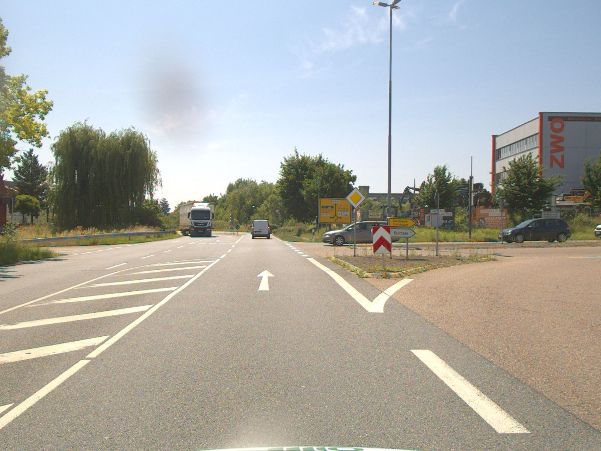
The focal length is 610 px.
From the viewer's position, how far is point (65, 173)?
77.7 metres

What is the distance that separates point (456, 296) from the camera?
505 inches

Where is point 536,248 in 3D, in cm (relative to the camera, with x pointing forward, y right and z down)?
(3121, 1202, 114)

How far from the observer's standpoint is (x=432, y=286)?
1449 centimetres

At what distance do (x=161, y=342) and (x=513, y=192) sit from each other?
165 feet

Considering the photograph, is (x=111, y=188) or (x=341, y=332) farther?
(x=111, y=188)

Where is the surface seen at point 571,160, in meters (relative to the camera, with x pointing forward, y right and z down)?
(75.58, 33.37, -7.64)

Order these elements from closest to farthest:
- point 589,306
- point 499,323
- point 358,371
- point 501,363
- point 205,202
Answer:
point 358,371
point 501,363
point 499,323
point 589,306
point 205,202

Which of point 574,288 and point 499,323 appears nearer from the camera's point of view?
point 499,323

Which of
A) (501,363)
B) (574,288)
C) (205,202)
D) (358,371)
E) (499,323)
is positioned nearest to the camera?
(358,371)

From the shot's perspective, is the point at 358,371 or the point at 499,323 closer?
the point at 358,371

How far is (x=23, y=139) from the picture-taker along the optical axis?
2731 cm

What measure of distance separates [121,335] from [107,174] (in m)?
71.3

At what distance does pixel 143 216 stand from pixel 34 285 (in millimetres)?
60330

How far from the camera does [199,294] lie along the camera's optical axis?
12.9m

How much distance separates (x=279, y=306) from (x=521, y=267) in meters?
12.9

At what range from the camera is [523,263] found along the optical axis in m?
23.1

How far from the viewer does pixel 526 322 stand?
9.53 m

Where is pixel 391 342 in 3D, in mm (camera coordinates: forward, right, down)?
(7915, 1178, 1451)

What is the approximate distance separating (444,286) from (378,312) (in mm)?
4582

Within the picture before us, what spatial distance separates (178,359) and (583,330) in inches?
234

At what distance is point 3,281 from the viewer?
16122 mm

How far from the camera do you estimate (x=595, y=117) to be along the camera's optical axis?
7579 cm
